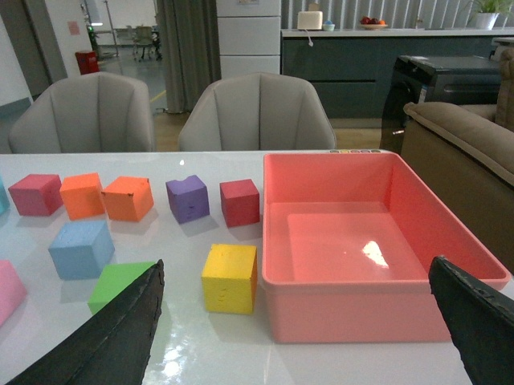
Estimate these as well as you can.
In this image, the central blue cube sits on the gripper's left.
